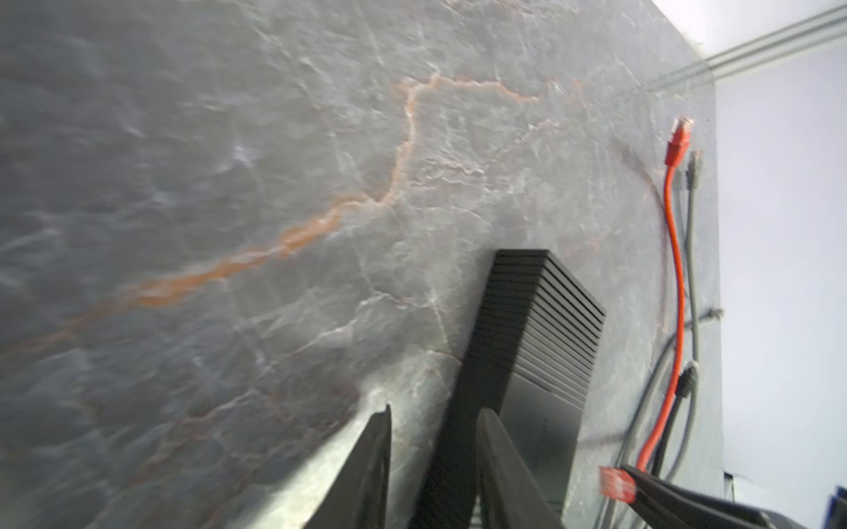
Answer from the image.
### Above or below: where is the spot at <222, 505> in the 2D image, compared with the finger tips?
below

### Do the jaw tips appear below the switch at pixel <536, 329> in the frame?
yes

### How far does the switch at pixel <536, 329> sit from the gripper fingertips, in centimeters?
5.9 centimeters

